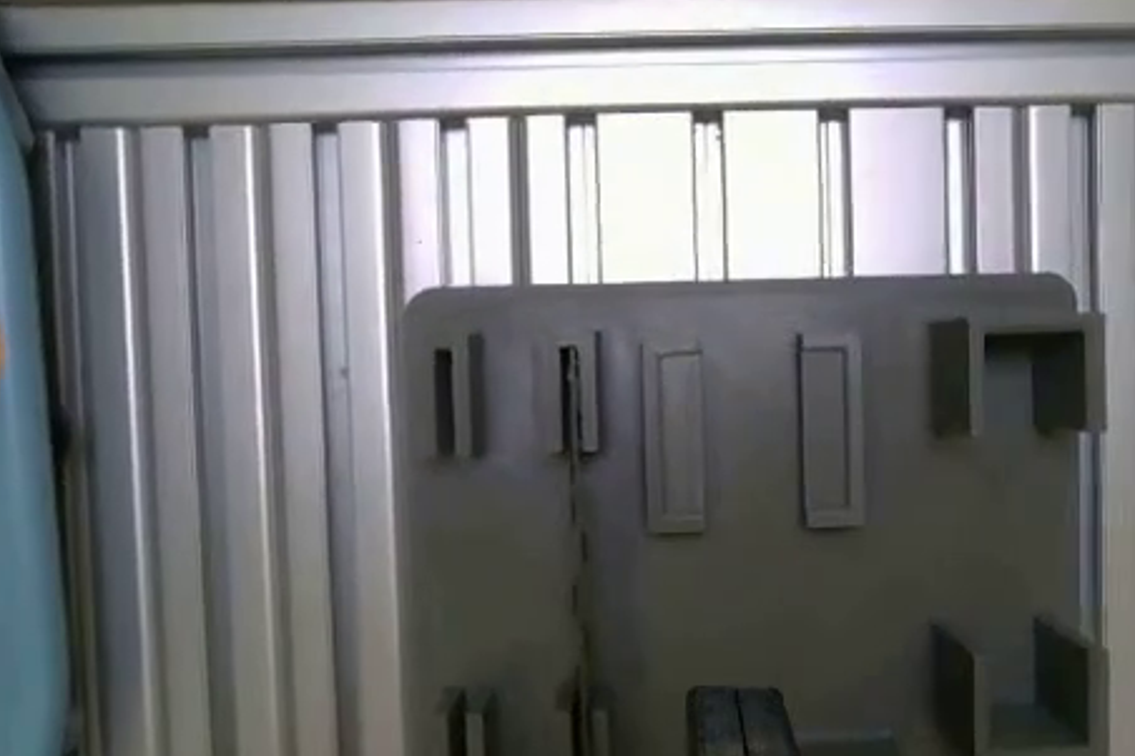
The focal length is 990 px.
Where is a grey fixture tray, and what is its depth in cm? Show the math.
Position in the image: (832, 468)
Opposite edges: (407, 550), (1080, 543)
Span in pixels = √((1080 − 407)² + (550 − 543)²) = 673 px
Physical span ≈ 21.0 cm
Depth = focal length × physical span ÷ span in pixels = 990 × 21.0 ÷ 673 = 30.9 cm
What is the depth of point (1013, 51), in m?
0.315
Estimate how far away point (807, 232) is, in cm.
31.1
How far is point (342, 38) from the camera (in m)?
0.305
